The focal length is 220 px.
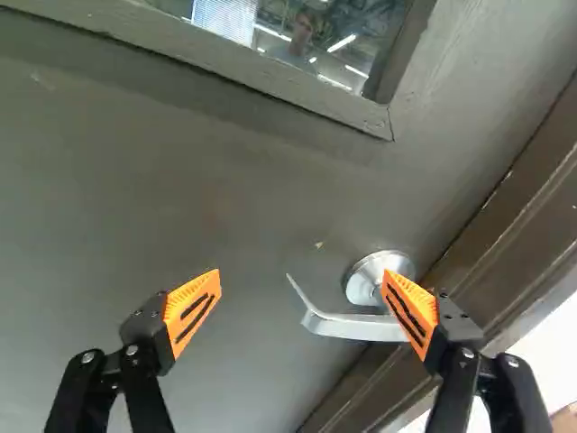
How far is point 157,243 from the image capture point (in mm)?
195

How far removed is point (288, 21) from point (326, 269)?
21.5 centimetres

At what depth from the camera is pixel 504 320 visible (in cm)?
20.1

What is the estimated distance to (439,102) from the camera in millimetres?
172

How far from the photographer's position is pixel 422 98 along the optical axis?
0.554ft

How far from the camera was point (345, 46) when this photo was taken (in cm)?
15.0

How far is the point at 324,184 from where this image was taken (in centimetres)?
19.3

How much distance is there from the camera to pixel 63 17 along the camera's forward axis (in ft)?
0.383

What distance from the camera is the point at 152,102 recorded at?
0.146 metres

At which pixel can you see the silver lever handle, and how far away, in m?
[349,327], 0.189 m

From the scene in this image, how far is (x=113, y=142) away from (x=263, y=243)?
14.0 centimetres

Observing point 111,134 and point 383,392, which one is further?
point 383,392

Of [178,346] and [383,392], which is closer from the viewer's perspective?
[178,346]

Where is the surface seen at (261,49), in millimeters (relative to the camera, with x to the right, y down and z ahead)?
(-23, -118, 142)

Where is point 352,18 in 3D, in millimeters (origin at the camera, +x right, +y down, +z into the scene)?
(38, -140, 142)

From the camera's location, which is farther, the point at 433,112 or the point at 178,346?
the point at 433,112

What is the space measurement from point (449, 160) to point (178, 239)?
0.262m

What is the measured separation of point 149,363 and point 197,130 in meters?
0.147
